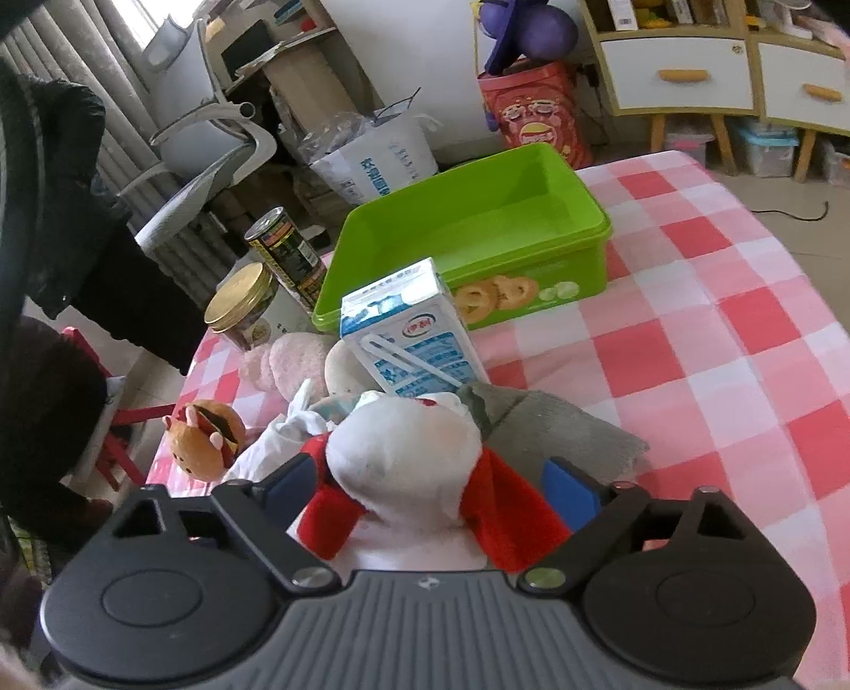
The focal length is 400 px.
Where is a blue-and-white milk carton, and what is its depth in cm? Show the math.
Location: (409, 335)
Endpoints: (361, 363), (459, 318)
Size in the image = √((459 - 361)² + (363 - 318)²) = 108 px
Real size ≈ 6.4 cm
Depth = focal length · real size / size in the image = 400 · 6.4 / 108 = 23.7 cm
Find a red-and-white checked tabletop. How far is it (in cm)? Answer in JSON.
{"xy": [717, 329], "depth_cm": 22.5}
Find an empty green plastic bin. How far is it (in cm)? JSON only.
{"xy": [478, 234], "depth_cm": 41.4}
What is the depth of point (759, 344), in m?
0.202
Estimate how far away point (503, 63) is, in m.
0.796
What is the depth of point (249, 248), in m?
1.266
